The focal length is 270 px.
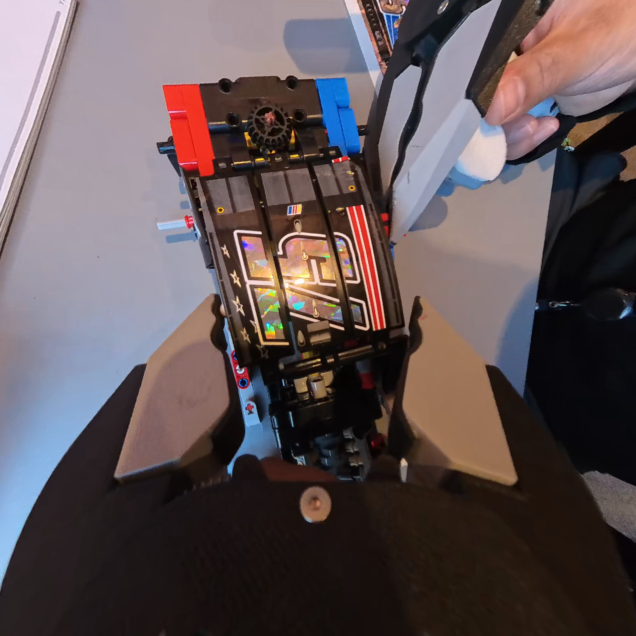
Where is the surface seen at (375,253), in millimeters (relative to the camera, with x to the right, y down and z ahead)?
(26, -29, 120)

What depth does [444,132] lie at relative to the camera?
122mm

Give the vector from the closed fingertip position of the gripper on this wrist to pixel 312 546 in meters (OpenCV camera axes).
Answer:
(-0.001, 0.053, -0.108)

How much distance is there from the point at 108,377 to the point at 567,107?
32.9cm

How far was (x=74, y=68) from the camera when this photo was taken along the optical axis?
157 millimetres

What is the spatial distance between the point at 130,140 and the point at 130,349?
127 mm

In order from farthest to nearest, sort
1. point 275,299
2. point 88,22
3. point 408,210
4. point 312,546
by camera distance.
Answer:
point 88,22 > point 408,210 > point 275,299 > point 312,546

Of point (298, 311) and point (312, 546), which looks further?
point (298, 311)

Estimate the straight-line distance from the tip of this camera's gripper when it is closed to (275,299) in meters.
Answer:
0.043

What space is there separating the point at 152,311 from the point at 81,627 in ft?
0.496

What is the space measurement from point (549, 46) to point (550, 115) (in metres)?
0.064

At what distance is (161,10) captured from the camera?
16.6 cm

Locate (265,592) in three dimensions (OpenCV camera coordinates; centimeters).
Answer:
(-0.8, 4.1, 4.0)

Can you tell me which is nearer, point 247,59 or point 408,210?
point 408,210

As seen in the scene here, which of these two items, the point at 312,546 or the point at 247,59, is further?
the point at 247,59

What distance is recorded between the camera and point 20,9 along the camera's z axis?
151 millimetres

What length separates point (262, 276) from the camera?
11.4 cm

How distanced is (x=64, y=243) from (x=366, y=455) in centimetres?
20.5

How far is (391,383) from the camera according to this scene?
0.132 meters

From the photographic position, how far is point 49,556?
46 millimetres

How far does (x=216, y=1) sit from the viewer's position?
17.2 centimetres

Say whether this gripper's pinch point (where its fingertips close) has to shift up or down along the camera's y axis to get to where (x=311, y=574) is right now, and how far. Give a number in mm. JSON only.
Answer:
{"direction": "down", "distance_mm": 55}

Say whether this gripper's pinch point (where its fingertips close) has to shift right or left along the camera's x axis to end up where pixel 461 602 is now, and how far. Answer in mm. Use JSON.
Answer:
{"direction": "right", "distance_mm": 21}

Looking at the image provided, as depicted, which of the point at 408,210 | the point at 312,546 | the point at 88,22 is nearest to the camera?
the point at 312,546

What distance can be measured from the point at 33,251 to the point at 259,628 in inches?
8.19

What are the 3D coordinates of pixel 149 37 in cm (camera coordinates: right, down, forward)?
(-10.4, -17.3, 16.5)

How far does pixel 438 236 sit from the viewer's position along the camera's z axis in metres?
0.200
